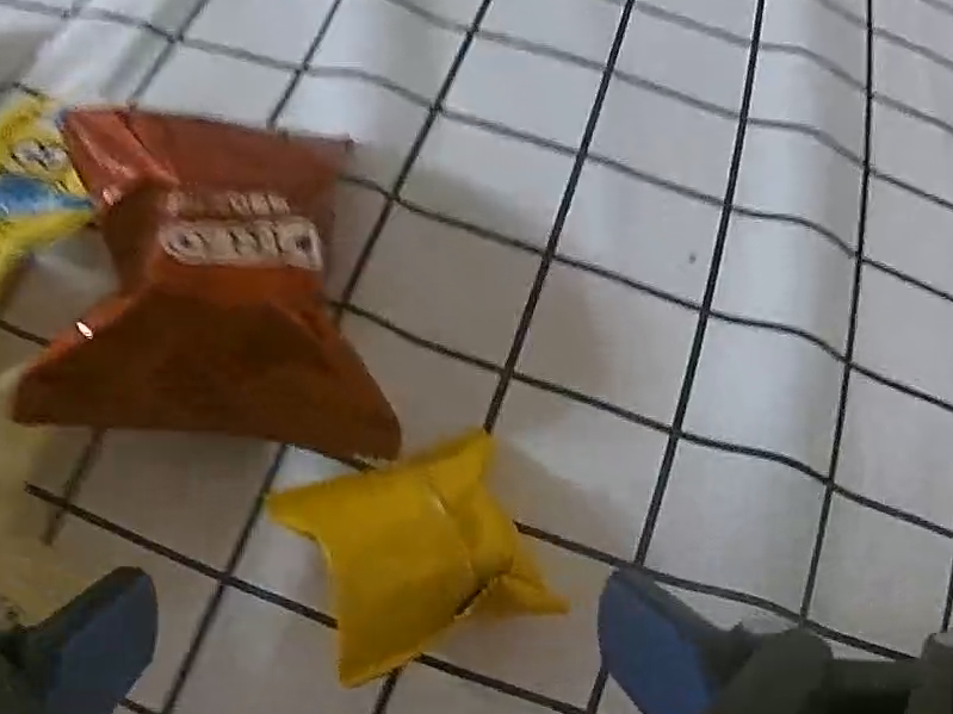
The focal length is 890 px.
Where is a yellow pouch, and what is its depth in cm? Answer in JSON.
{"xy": [419, 556], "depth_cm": 18.6}
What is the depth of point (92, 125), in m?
0.208
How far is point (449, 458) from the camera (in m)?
0.207
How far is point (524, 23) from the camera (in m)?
0.281
